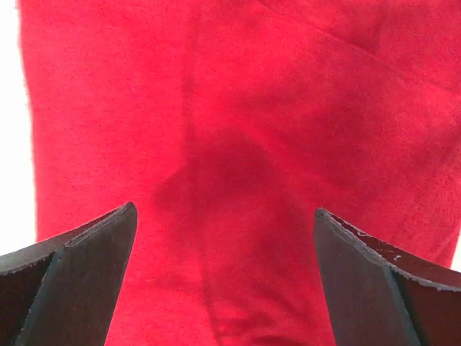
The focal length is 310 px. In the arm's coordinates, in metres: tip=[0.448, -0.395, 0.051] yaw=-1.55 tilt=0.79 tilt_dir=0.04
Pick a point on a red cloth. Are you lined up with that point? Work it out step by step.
Red cloth: pixel (234, 109)
Going straight down, the gripper lands at: (227, 203)
Gap right in the image ≈ 0.003 m
Gap up in the image ≈ 0.052 m
Image right, in the arm's axes = (cos(yaw), sin(yaw)) = (cos(-1.55), sin(-1.55)) = (0.021, -1.000)
Image up, in the arm's axes = (-sin(yaw), cos(yaw)) = (1.000, 0.021)
Move = gap right × image right + gap up × image up = 0.003 × (0.021, -1.000) + 0.052 × (1.000, 0.021) = (0.052, -0.002) m
Target = tip + move = (0.448, -0.395) + (0.052, -0.002) = (0.500, -0.397) m
Length of the move = √(0.052² + (-0.002)²) = 0.052 m
Lined up (within 0.02 m)? 0.052 ≥ 0.02, so no
